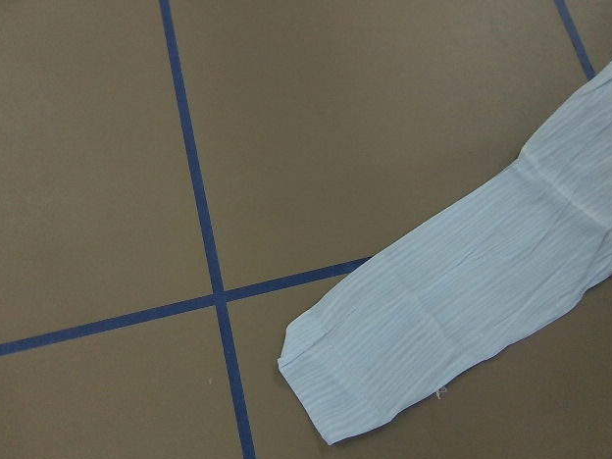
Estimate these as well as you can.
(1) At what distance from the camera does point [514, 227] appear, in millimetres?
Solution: 416 millimetres
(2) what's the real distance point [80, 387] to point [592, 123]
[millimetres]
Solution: 525 millimetres
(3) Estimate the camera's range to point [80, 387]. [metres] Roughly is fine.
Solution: 0.38 metres
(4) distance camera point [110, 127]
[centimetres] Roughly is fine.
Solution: 44 centimetres
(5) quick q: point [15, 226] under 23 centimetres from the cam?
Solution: No
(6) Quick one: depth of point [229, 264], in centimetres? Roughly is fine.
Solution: 41 centimetres
